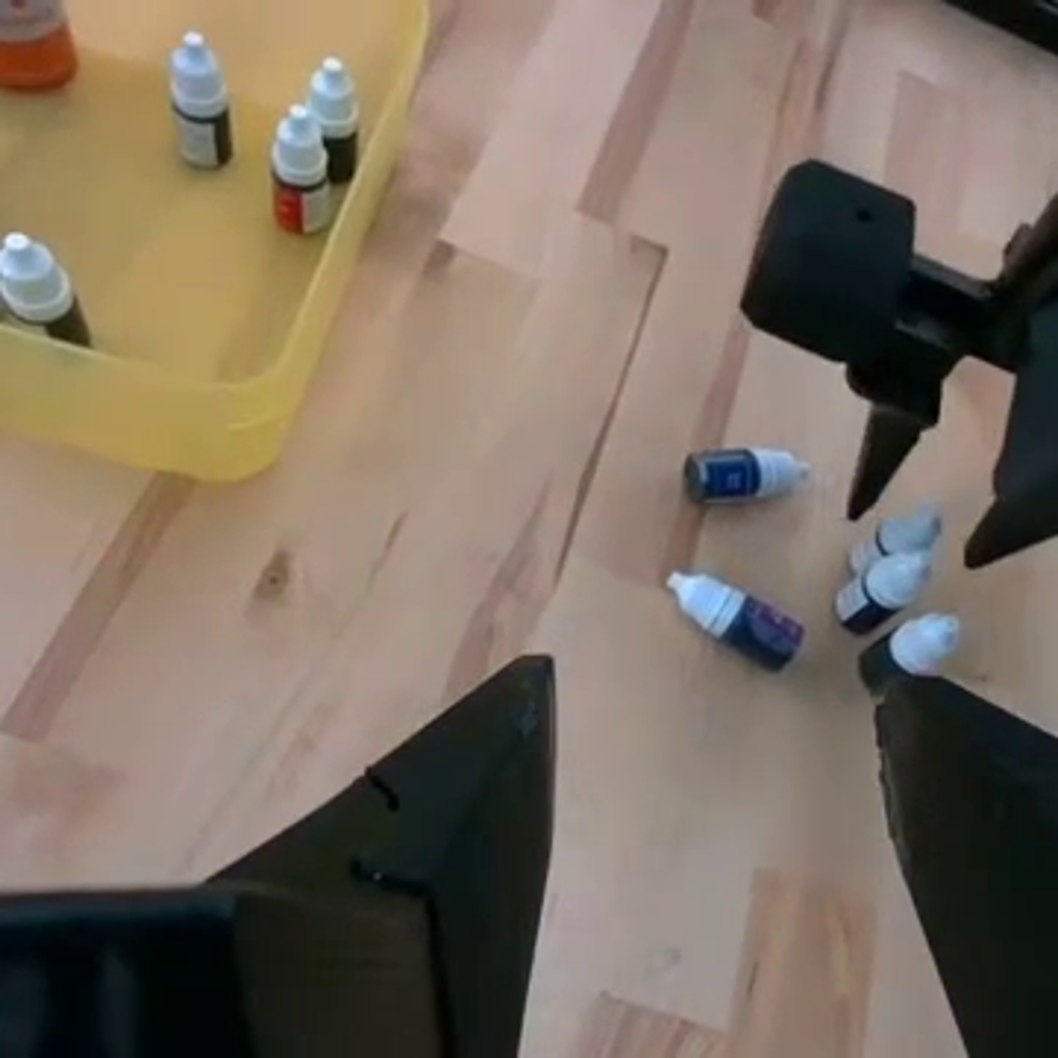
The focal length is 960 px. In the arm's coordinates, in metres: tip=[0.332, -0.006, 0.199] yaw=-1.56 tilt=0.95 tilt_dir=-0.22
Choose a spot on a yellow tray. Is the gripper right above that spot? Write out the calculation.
Yellow tray: at (254, 412)
Going straight down, the gripper lands at: (472, 955)
Gap right in the picture: about -0.083 m
Gap up in the picture: about 0.129 m
Picture right, in the arm's axes = (cos(yaw), sin(yaw)) = (cos(-1.56), sin(-1.56)) = (0.011, -1.000)
Picture up, in the arm's axes = (-sin(yaw), cos(yaw)) = (1.000, 0.011)
Move = gap right * picture right + gap up * picture up = -0.083 * (0.011, -1.000) + 0.129 * (1.000, 0.011) = (0.128, 0.084) m
Goal = tip + move = (0.332, -0.006) + (0.128, 0.084) = (0.460, 0.078) m
Length of the move = sqrt(0.128^2 + 0.084^2) = 0.153 m
Lined up (within 0.02 m)? 0.153 >= 0.02, so no
